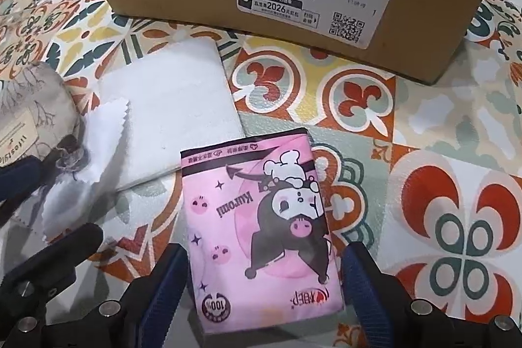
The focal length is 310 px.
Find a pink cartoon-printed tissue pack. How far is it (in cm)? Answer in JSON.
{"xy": [260, 249], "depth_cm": 9.9}
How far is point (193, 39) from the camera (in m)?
0.168
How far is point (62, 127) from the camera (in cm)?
14.3
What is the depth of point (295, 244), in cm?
9.8
